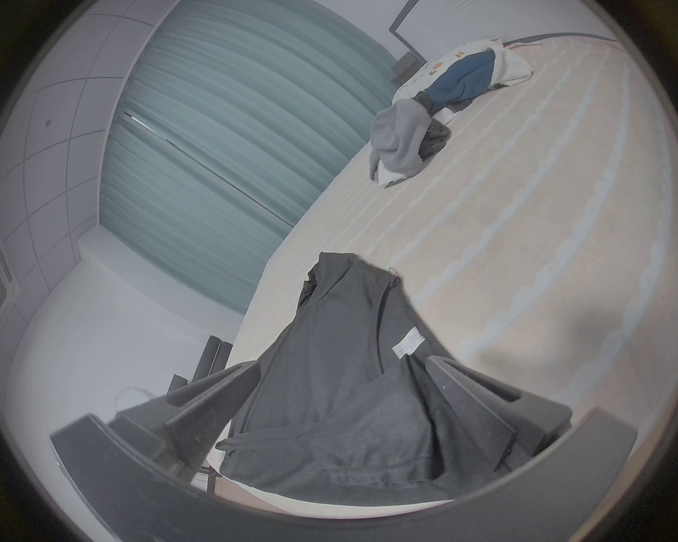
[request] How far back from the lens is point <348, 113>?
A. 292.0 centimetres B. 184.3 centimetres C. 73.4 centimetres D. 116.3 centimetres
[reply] D.
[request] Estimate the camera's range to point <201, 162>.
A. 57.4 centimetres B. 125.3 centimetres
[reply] B.
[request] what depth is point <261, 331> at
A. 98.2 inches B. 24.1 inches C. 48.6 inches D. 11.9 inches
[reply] B.
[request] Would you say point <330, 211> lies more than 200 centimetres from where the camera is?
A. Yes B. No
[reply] B.
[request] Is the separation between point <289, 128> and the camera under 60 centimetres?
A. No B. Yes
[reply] A.
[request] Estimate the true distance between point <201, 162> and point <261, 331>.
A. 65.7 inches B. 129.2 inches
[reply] A.
